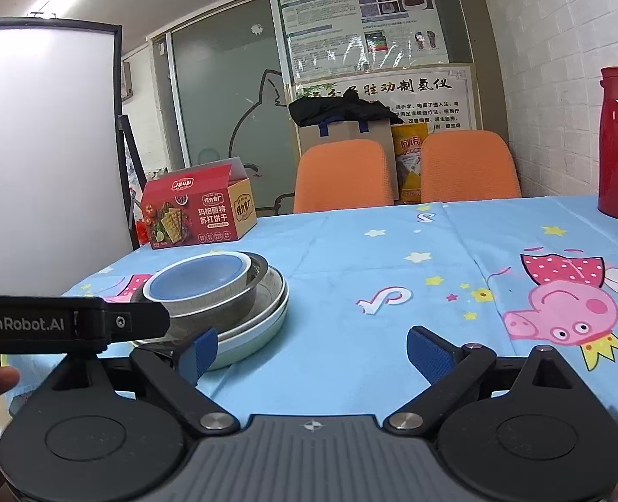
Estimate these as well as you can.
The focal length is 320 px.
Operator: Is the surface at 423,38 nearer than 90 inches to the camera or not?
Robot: Yes
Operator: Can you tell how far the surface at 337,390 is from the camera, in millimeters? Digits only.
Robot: 222
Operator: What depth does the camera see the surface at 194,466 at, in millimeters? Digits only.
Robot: 42
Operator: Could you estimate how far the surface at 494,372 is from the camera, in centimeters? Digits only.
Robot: 7.8
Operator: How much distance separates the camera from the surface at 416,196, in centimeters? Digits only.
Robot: 138.1
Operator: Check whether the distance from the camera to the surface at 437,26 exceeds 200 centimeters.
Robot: No
